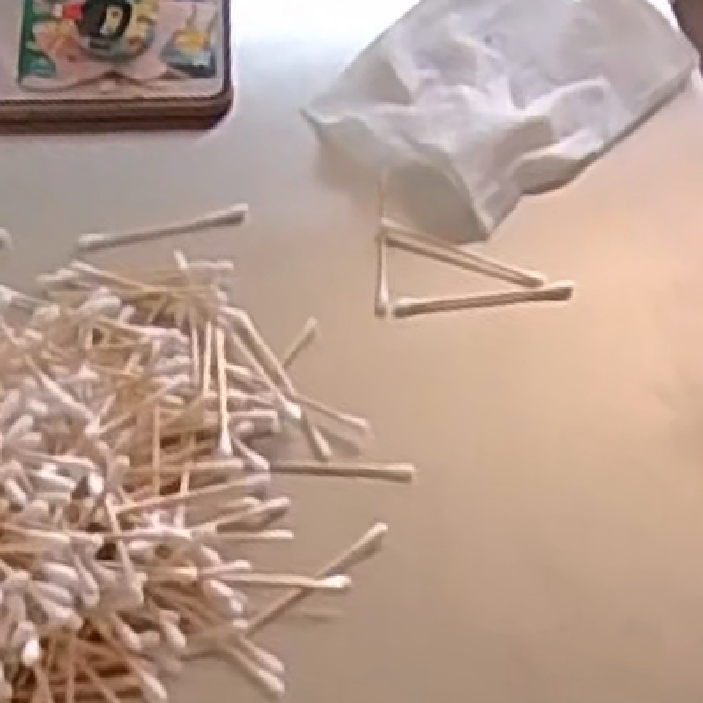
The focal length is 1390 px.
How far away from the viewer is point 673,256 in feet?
1.885

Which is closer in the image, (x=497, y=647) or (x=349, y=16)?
(x=497, y=647)

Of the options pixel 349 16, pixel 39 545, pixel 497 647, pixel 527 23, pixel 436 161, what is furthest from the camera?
pixel 349 16

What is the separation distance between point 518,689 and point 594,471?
3.32 inches

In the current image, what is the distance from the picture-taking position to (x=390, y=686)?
48.3 cm

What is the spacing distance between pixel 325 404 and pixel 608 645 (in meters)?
0.128

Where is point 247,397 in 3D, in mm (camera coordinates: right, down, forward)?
(-39, 16, 517)

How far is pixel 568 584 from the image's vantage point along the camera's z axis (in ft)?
1.646

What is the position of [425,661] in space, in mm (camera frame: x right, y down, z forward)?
(24, 104, 487)

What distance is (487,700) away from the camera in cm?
48.5

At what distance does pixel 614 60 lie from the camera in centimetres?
60.9

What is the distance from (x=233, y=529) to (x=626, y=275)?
0.193 meters

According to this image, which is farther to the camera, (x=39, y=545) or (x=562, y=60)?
(x=562, y=60)

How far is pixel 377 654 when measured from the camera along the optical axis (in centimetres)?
48.6

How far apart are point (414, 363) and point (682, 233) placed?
130 millimetres

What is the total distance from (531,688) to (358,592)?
0.212 feet

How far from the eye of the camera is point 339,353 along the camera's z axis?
0.537m

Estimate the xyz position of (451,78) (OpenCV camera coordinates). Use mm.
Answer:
(44, -119, 600)

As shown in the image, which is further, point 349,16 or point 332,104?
point 349,16

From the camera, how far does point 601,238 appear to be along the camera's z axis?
574 mm

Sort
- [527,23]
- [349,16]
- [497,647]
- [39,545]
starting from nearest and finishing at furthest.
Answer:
[39,545] < [497,647] < [527,23] < [349,16]

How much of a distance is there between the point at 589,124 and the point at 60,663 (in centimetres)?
31.1

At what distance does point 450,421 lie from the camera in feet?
1.726
